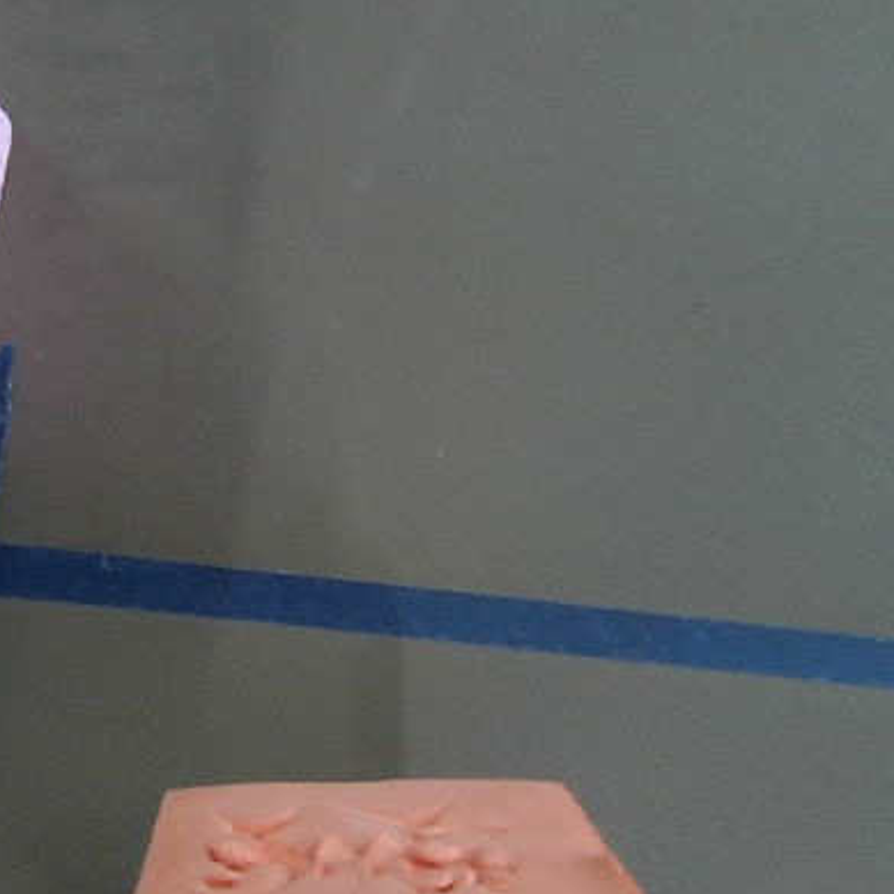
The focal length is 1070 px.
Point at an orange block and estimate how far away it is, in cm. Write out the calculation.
Position in the image: (401, 885)
Edge pixels: (139, 884), (635, 884)
Size in pixels = 635 - 139 = 496 px
Physical size ≈ 5.7 cm
Distance = focal length · physical size / size in pixels = 1070 · 5.7 / 496 = 12.3 cm
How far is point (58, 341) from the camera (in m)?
0.20
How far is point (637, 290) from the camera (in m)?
0.21
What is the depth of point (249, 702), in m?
0.20
